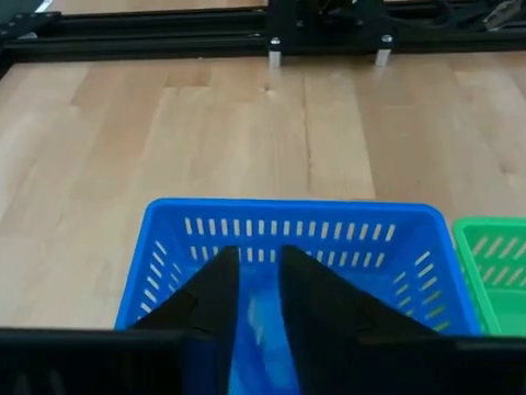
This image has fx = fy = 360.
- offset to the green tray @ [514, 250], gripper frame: Right: 13.9cm; down: 3.0cm; forward: 6.6cm.
